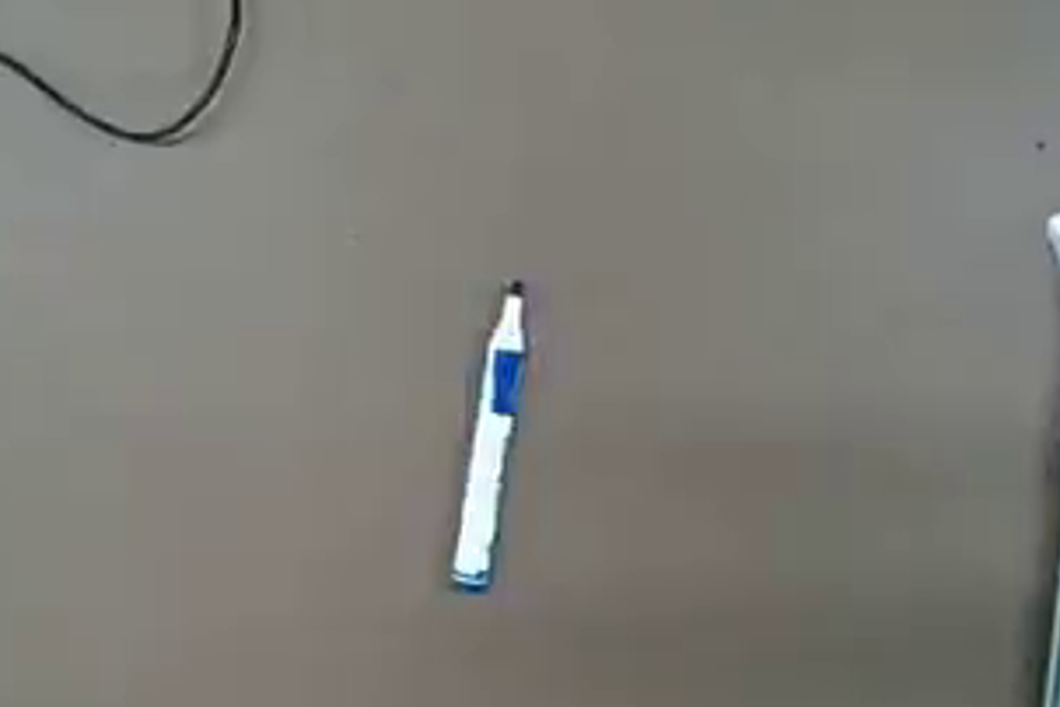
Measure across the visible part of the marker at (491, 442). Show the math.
Physical span ≈ 13.6 cm
Edges: (468, 591), (516, 286)
Span in the image = √((516 - 468)² + (591 - 286)²) = 309 px
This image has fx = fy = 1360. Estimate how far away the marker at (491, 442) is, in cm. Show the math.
Distance = focal length · physical span / span in the image = 1360 · 13.6 / 309 = 59.9 cm
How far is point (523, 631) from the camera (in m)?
0.615
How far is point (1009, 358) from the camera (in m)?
0.601
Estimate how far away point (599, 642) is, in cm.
61.5
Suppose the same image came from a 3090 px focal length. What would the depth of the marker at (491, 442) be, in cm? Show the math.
Distance = focal length · physical span / span in the image = 3090 · 13.6 / 309 = 136.0 cm
